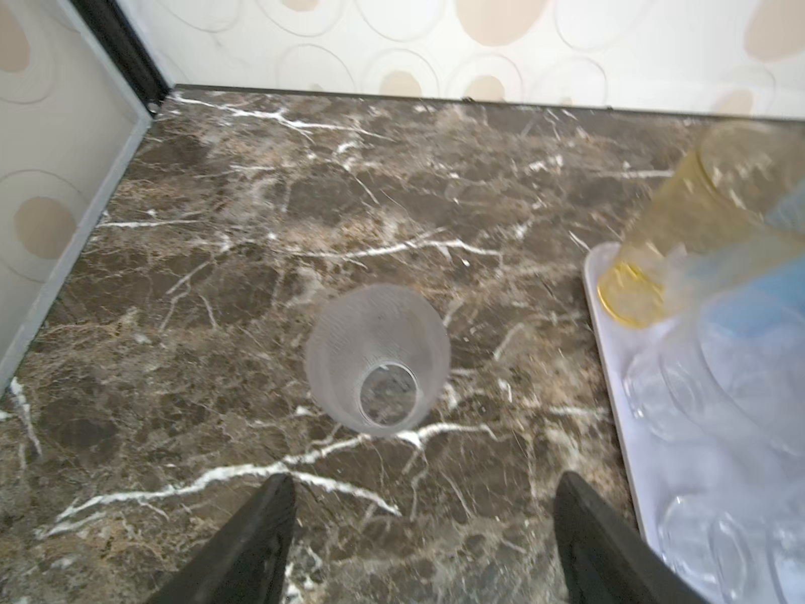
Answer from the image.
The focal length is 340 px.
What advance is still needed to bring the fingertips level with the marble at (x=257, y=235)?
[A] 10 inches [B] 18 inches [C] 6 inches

A

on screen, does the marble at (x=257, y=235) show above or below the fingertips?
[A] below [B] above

B

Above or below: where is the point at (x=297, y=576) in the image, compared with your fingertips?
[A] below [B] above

A

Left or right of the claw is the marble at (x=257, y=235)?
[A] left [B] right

A

